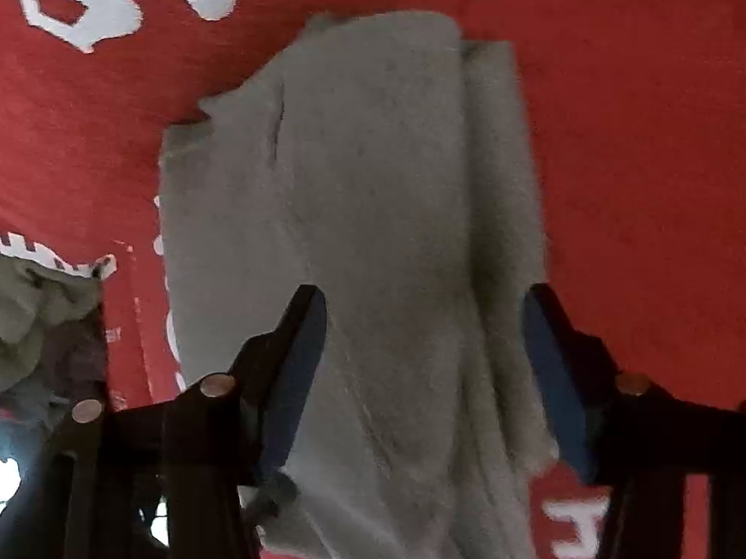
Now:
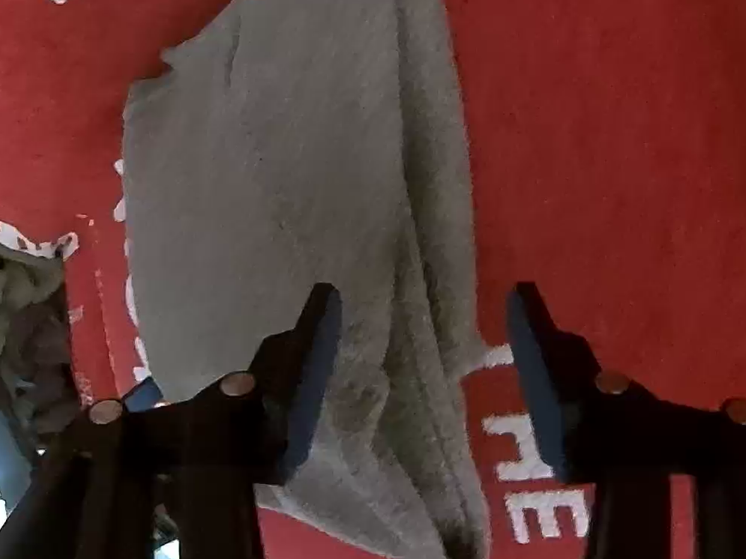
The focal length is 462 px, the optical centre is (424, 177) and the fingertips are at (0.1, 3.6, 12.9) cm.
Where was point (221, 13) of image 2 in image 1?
[264, 66]
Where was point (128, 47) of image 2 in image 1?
[162, 95]
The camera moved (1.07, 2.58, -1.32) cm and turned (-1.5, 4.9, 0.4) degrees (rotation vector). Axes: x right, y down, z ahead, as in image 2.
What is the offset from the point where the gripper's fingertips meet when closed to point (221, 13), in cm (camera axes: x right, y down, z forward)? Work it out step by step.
Match in image 1: (264, 66)
Lens distortion: too large to triangulate
Depth ≈ 21.2 cm
Right of the camera ≈ -10.5 cm
Down from the camera ≈ -8.5 cm
From the fingertips = (right, down, depth) - fingertips = (-10.5, -8.5, 21.2) - (0.1, 3.6, 12.9) = (-10.6, -12.1, 8.3) cm
Is that point where the fingertips would close? no
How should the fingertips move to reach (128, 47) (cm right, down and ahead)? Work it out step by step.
Match in image 1: (162, 95)
Lens distortion: too large to triangulate
Depth ≈ 22.1 cm
Right of the camera ≈ -17.3 cm
Down from the camera ≈ -7.6 cm
From the fingertips = (right, down, depth) - fingertips = (-17.3, -7.6, 22.1) - (0.1, 3.6, 12.9) = (-17.4, -11.2, 9.2) cm
Is that point where the fingertips would close? no
